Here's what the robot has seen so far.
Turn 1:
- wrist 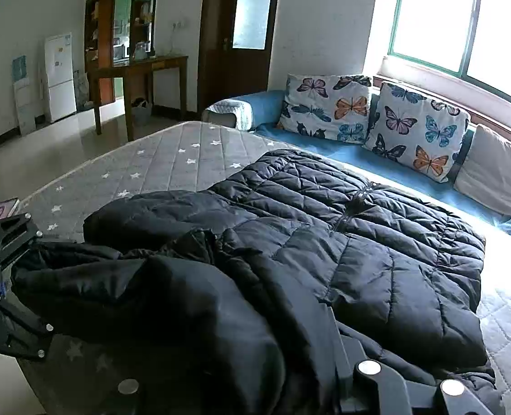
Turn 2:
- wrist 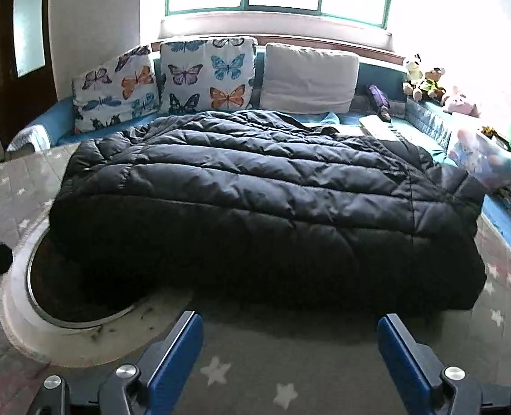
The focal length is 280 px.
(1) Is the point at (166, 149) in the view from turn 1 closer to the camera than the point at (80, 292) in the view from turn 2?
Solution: Nope
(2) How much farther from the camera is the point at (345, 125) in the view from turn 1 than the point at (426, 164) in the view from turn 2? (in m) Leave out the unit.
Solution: 1.31
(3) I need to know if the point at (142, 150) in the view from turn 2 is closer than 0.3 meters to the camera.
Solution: Yep
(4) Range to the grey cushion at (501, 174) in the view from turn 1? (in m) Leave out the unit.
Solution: 1.15
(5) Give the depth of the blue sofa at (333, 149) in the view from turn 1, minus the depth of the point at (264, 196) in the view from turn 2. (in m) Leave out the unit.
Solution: 1.27
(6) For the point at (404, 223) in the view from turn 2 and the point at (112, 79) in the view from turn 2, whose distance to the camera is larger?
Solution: point at (112, 79) in the view from turn 2
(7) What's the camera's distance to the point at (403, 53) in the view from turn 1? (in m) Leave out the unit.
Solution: 1.89
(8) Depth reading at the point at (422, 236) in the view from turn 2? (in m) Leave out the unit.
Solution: 0.18
